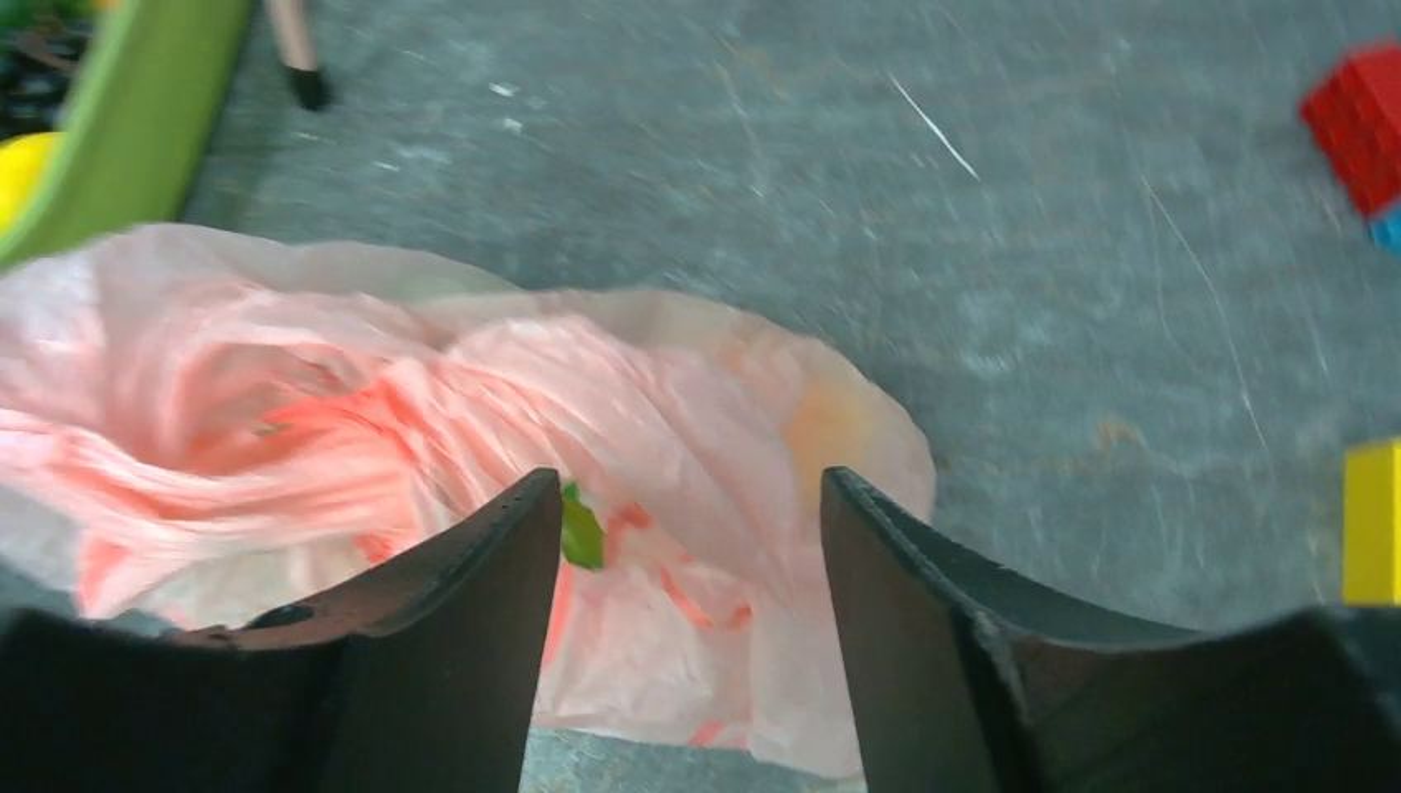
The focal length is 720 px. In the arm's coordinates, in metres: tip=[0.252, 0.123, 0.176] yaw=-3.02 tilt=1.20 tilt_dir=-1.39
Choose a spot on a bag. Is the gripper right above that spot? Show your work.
Bag: pixel (275, 400)
Spot straight below the gripper: (703, 494)
Gap right in the picture ~ -0.111 m
Gap up in the picture ~ 0.026 m
Picture right, in the arm's axes = (cos(yaw), sin(yaw)) = (cos(-3.02), sin(-3.02)) = (-0.993, -0.121)
Picture up, in the arm's axes = (-sin(yaw), cos(yaw)) = (0.121, -0.993)
Move = gap right * picture right + gap up * picture up = -0.111 * (-0.993, -0.121) + 0.026 * (0.121, -0.993) = (0.113, -0.012) m
Target = tip + move = (0.252, 0.123) + (0.113, -0.012) = (0.365, 0.111) m
Length of the move = sqrt(0.113**2 + (-0.012)**2) = 0.114 m
Lined up (within 0.02 m)? 0.114 >= 0.02, so no
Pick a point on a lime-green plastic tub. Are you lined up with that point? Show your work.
Lime-green plastic tub: pixel (157, 61)
Spot straight below the gripper: (703, 494)
Gap right in the picture ~ -0.298 m
Gap up in the picture ~ 0.249 m
Picture right, in the arm's axes = (cos(yaw), sin(yaw)) = (cos(-3.02), sin(-3.02)) = (-0.993, -0.121)
Picture up, in the arm's axes = (-sin(yaw), cos(yaw)) = (0.121, -0.993)
Move = gap right * picture right + gap up * picture up = -0.298 * (-0.993, -0.121) + 0.249 * (0.121, -0.993) = (0.326, -0.211) m
Target = tip + move = (0.252, 0.123) + (0.326, -0.211) = (0.578, -0.088) m
Length of the move = sqrt(0.326**2 + (-0.211)**2) = 0.388 m
Lined up (within 0.02 m)? 0.388 >= 0.02, so no
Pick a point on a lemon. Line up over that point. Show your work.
Lemon: pixel (32, 149)
Spot straight below the gripper: (703, 494)
Gap right in the picture ~ -0.345 m
Gap up in the picture ~ 0.194 m
Picture right, in the arm's axes = (cos(yaw), sin(yaw)) = (cos(-3.02), sin(-3.02)) = (-0.993, -0.121)
Picture up, in the arm's axes = (-sin(yaw), cos(yaw)) = (0.121, -0.993)
Move = gap right * picture right + gap up * picture up = -0.345 * (-0.993, -0.121) + 0.194 * (0.121, -0.993) = (0.366, -0.151) m
Target = tip + move = (0.252, 0.123) + (0.366, -0.151) = (0.618, -0.028) m
Length of the move = sqrt(0.366**2 + (-0.151)**2) = 0.396 m
Lined up already (within 0.02 m)? 0.396 >= 0.02, so no
